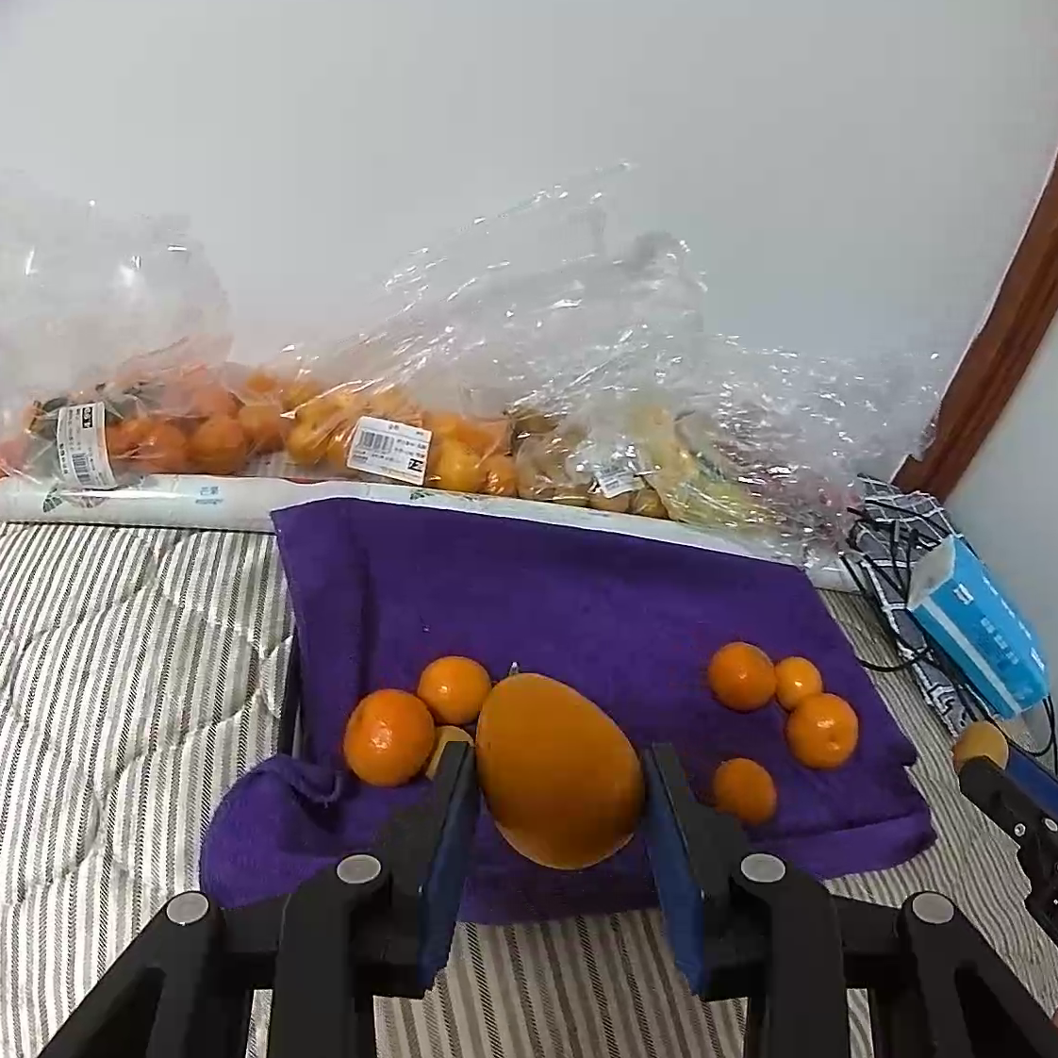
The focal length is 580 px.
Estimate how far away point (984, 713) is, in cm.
39.9
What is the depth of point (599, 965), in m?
0.213
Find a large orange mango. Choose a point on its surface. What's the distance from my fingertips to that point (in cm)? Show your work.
Where the fingertips would meet: pixel (553, 761), depth ≈ 13.1 cm
Large orange mango: pixel (559, 768), depth ≈ 10.7 cm
Forward = object depth - fingertip depth = 10.7 - 13.1 = -2.4 cm
Right of the fingertips ≈ 0.1 cm
Down from the fingertips ≈ -0.5 cm
Total distance = √(forward² + right² + down²) = √((-2.4)² + 0.1² + (-0.5)²) = 2.5 cm
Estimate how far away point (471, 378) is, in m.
0.379
